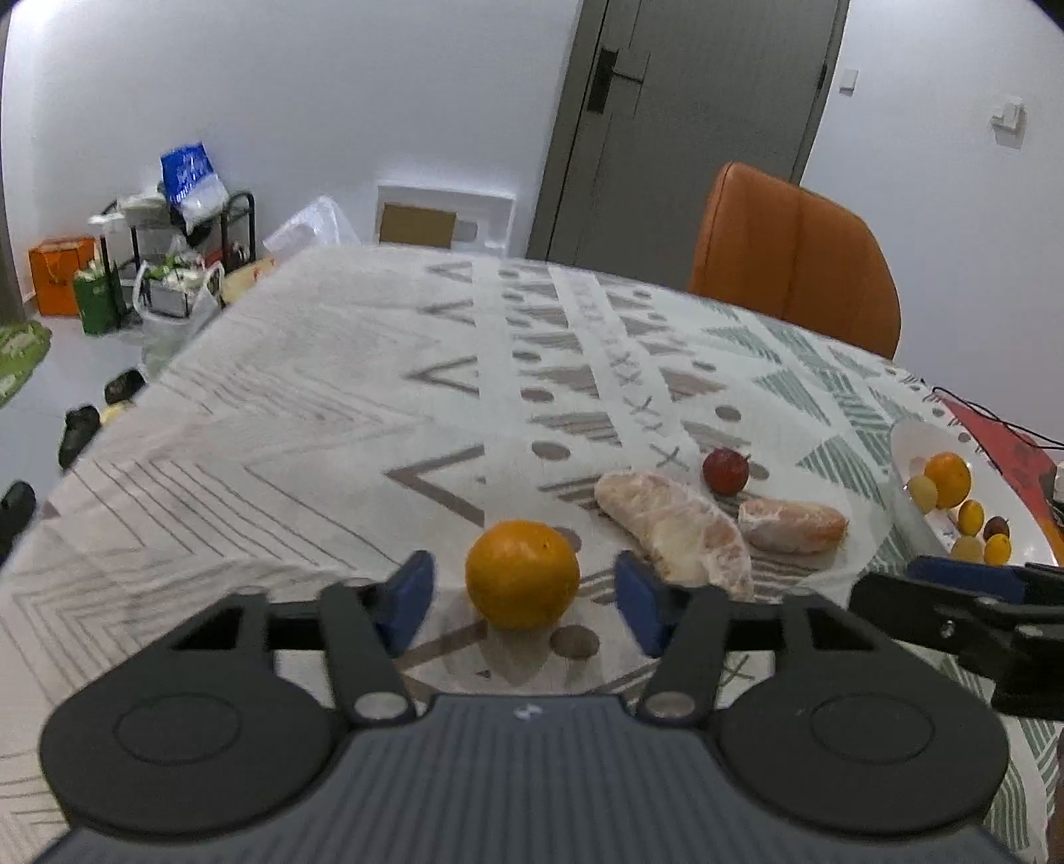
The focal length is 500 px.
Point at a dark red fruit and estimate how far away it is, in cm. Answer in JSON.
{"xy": [725, 469], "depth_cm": 23.3}
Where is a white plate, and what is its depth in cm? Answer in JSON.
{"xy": [914, 439], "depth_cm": 28.2}
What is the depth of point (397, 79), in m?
1.194
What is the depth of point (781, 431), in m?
0.295
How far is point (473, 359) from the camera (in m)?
0.289
